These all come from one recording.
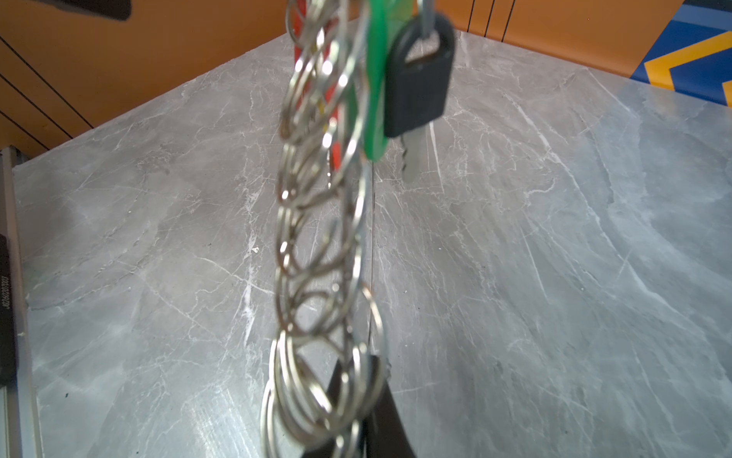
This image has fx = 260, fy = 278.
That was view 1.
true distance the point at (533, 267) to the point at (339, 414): 23 centimetres
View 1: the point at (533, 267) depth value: 23 centimetres
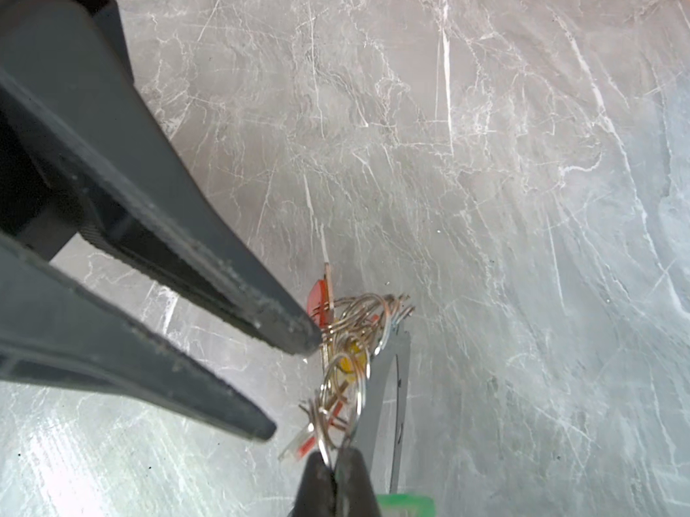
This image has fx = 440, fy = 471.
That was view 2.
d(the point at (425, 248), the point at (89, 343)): 25 centimetres
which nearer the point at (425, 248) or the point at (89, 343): The point at (89, 343)
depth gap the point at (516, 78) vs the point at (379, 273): 8 centimetres
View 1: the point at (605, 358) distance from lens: 20 centimetres
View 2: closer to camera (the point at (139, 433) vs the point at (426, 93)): The point at (139, 433)
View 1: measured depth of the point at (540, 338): 20 centimetres
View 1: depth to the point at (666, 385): 19 centimetres
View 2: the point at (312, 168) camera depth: 32 centimetres
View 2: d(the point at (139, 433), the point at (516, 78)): 37 centimetres
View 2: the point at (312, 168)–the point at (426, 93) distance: 12 centimetres
